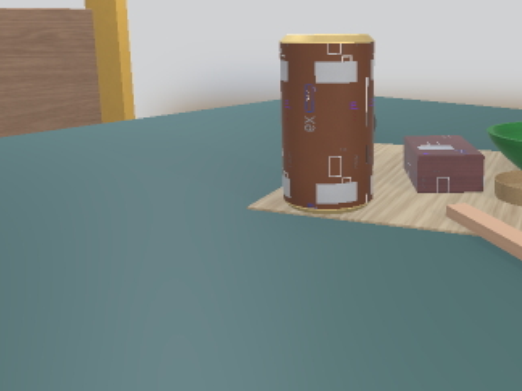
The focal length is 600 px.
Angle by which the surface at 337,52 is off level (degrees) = 90
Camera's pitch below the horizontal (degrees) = 16
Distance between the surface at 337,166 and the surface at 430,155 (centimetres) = 9.1
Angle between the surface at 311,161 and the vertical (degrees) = 0
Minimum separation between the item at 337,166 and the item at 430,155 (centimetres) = 3.9
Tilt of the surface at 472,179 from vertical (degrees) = 0
